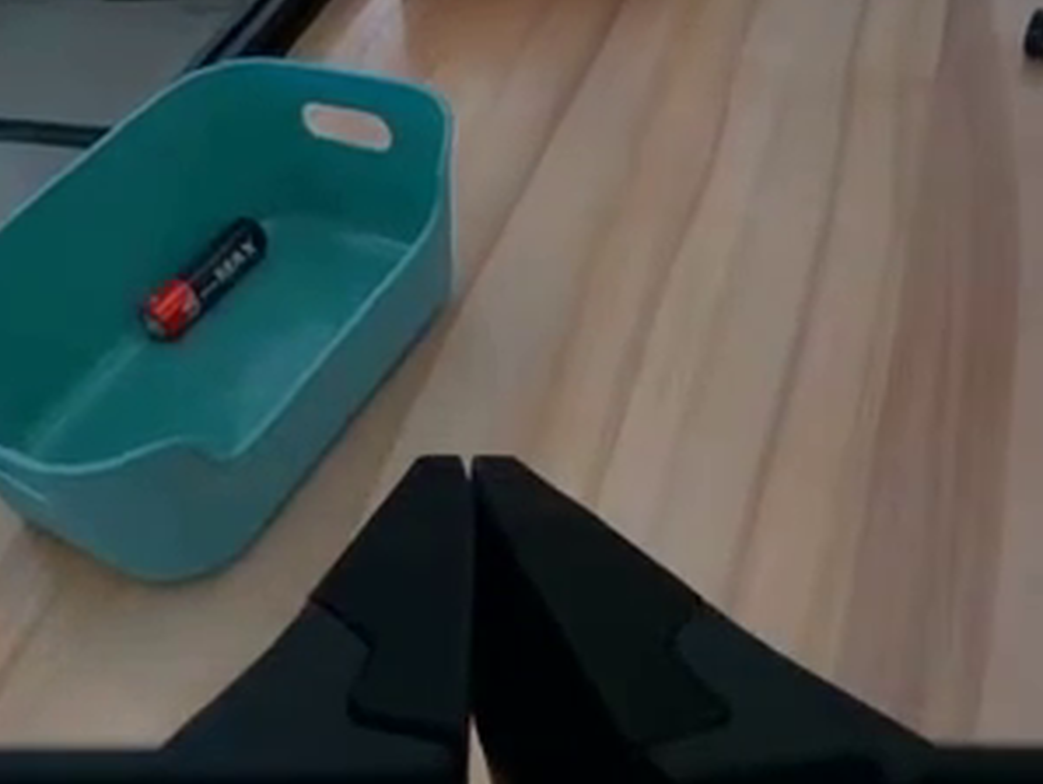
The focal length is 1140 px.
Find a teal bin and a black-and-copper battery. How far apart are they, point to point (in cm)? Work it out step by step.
Teal bin: at (110, 411), depth ≈ 33.5 cm
Black-and-copper battery: at (180, 302), depth ≈ 35.0 cm
Gap in the image plane ≈ 3.7 cm
Depth gap = 35.0 - 33.5 = 1.5 cm
Straight-line distance = √(gap in the image plane² + depth gap²) = √(3.7² + 1.5²) = 4.0 cm
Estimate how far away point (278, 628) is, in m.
0.271
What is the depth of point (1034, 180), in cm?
32.3
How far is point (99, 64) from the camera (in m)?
2.329
